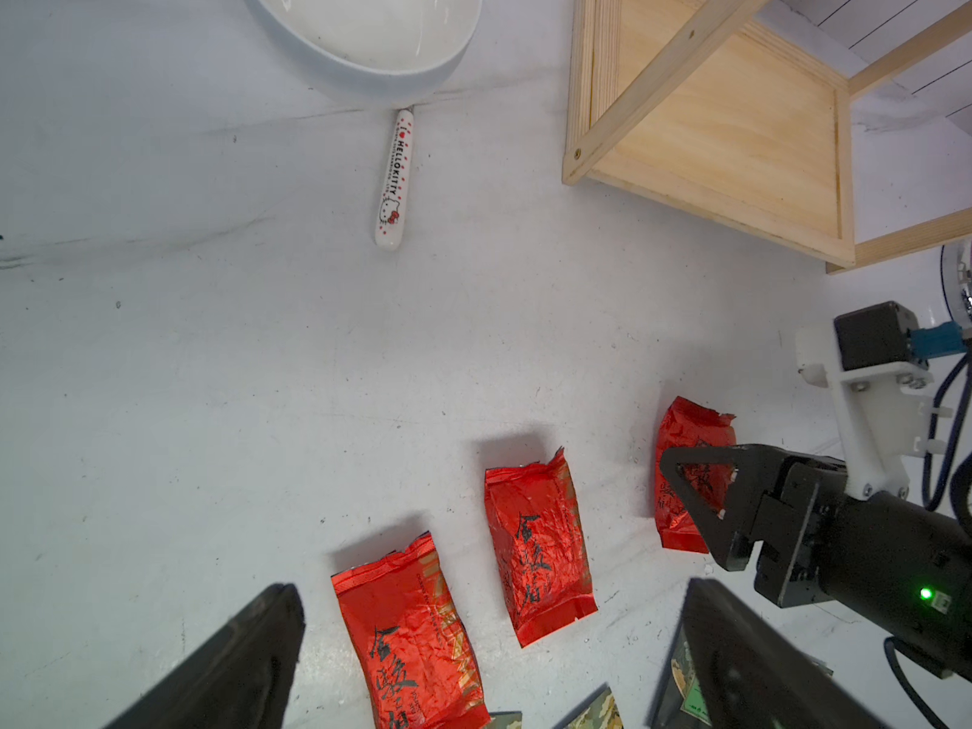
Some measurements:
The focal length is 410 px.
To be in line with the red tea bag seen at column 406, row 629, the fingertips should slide 39 mm left.
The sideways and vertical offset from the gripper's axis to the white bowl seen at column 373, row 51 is 65 mm left and 136 mm up.
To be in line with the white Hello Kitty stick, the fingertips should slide 51 mm left.
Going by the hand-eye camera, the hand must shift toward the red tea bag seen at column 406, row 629 down.
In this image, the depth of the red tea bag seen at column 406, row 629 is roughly 213 mm.
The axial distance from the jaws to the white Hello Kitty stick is 197 mm.
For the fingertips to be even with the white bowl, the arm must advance 240 mm.
